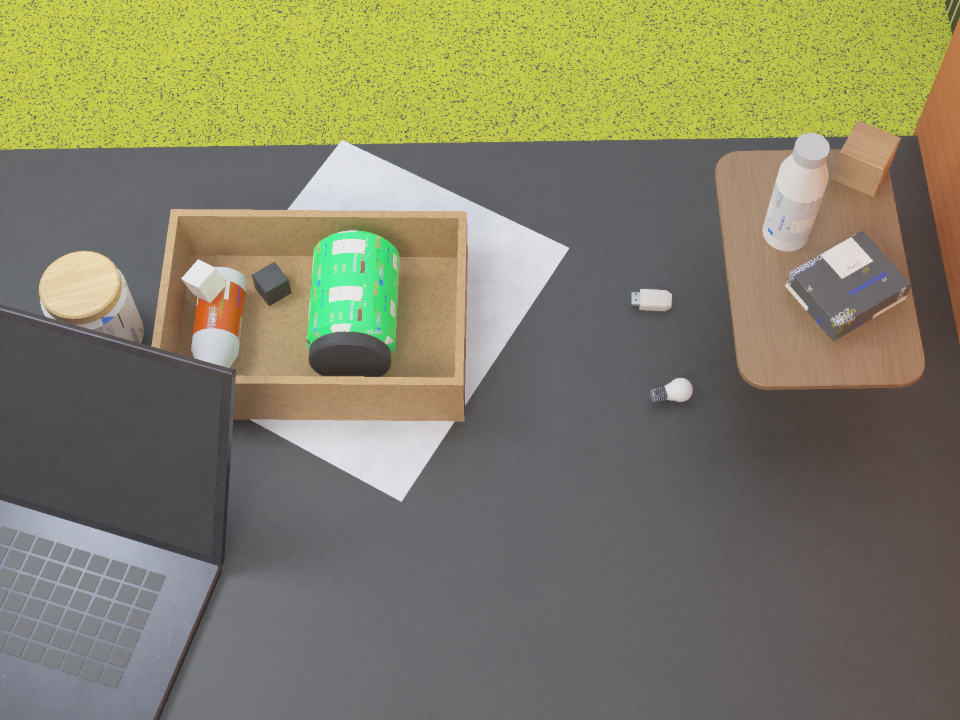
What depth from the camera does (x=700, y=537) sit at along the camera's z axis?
54.66 inches

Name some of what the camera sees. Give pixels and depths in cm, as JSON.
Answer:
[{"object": "jar", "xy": [90, 295], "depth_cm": 140.2}, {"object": "block", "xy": [271, 284], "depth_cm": 149.4}]

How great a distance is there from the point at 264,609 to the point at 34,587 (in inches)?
8.40

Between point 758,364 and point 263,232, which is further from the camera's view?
point 263,232

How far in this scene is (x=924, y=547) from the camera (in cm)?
138.2

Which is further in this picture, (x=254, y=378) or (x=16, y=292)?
(x=16, y=292)

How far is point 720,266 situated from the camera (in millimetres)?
1538

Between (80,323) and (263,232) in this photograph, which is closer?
(80,323)

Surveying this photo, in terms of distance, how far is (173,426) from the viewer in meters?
1.294

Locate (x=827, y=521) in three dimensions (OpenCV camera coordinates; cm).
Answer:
(33.1, 15.4, 139.6)

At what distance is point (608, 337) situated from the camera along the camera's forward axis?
1.496 meters

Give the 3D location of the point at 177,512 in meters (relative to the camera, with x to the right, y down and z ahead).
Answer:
(-0.277, 0.140, 1.344)

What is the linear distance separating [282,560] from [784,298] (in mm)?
530

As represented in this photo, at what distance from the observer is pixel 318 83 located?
2.628m

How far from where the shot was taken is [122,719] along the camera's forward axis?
4.246 feet

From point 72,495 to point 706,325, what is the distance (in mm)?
647

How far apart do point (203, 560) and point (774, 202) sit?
24.56 inches

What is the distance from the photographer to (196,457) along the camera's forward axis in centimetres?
130.5
